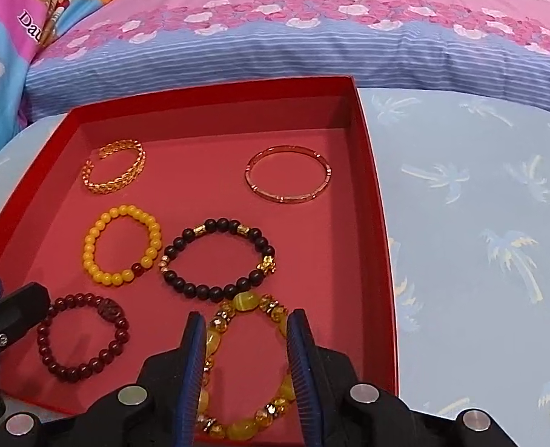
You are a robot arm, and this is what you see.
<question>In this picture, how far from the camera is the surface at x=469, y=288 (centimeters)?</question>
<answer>19.0 centimeters</answer>
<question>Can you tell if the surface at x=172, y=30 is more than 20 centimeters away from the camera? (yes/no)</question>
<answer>Yes</answer>
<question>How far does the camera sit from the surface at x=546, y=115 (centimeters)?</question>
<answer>28.9 centimeters</answer>
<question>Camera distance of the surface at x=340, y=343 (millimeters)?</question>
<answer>180 millimeters</answer>
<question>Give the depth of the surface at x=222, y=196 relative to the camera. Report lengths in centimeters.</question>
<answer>25.8 centimeters</answer>
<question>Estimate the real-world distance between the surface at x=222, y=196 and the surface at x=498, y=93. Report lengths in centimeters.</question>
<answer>30.7 centimeters</answer>
